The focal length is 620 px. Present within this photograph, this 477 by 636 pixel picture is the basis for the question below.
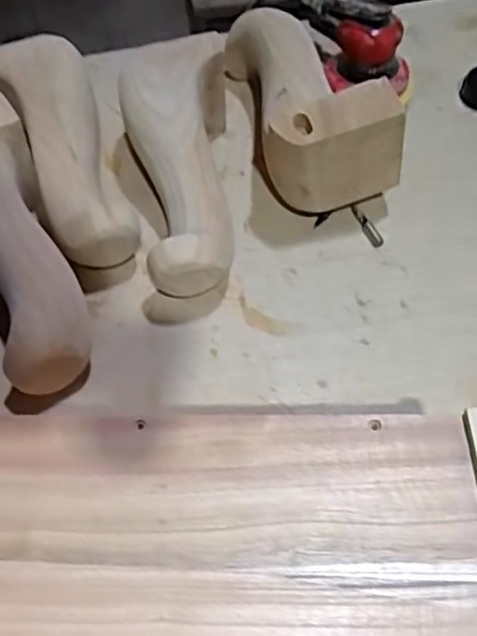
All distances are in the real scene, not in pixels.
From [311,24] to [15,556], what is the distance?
742 millimetres

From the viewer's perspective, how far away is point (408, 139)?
783 mm

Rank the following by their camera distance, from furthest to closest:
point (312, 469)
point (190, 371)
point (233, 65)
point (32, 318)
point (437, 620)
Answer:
point (233, 65)
point (190, 371)
point (32, 318)
point (312, 469)
point (437, 620)

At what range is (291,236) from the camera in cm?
68.1

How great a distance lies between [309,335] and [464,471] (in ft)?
0.731

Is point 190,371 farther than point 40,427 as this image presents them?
Yes

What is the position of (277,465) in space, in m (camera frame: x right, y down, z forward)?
(0.025, 0.098, 0.410)

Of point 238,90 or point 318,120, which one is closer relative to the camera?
point 318,120

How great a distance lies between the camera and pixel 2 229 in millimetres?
580

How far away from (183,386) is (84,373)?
0.097m

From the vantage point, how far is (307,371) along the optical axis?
0.576m

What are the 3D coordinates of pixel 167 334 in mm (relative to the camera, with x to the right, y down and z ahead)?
(-70, 17, 605)

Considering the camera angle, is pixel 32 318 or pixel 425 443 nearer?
pixel 425 443

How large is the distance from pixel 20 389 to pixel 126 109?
32.5 centimetres

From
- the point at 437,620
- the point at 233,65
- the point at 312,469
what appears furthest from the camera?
the point at 233,65

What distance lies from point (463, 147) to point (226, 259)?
36.0cm

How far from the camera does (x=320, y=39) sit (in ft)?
2.718

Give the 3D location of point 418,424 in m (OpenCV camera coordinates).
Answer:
(0.121, 0.072, 0.428)

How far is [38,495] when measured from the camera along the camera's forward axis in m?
0.404

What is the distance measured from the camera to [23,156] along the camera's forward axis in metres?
0.656

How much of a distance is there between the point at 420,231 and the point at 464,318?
0.107m

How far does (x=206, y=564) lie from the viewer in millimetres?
376

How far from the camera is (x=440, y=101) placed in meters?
0.814
